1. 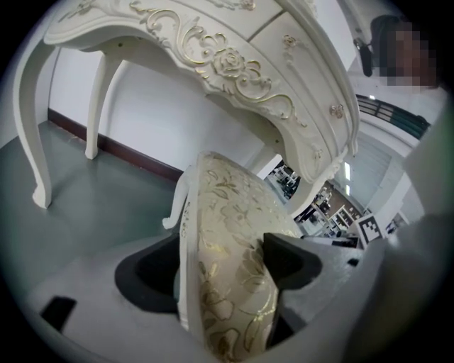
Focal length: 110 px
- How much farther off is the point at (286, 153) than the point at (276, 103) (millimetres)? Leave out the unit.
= 102
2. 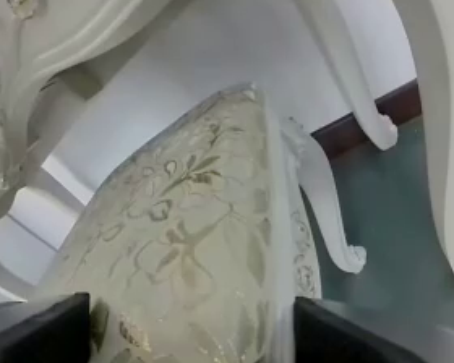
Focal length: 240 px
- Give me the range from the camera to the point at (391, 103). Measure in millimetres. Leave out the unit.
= 565
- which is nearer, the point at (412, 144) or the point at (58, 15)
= point at (58, 15)
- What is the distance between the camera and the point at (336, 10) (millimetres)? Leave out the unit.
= 378
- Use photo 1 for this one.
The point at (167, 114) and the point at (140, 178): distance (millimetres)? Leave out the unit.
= 399
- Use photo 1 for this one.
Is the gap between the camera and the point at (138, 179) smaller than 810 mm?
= yes
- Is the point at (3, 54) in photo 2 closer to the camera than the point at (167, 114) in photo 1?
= yes
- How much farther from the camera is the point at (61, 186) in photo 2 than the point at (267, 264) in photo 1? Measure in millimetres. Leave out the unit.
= 680
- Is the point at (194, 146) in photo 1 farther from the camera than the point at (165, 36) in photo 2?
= yes
